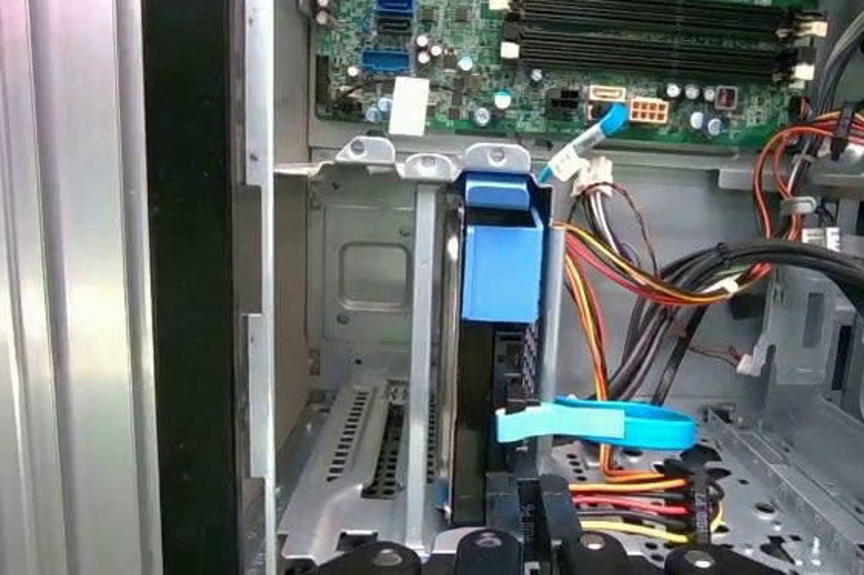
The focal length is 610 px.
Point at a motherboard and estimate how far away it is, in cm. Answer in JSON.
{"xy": [548, 5], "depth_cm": 28.4}
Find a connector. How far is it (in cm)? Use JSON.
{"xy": [643, 109], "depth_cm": 29.2}
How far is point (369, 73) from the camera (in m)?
0.287
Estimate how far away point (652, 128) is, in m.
0.305
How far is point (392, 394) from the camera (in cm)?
31.1
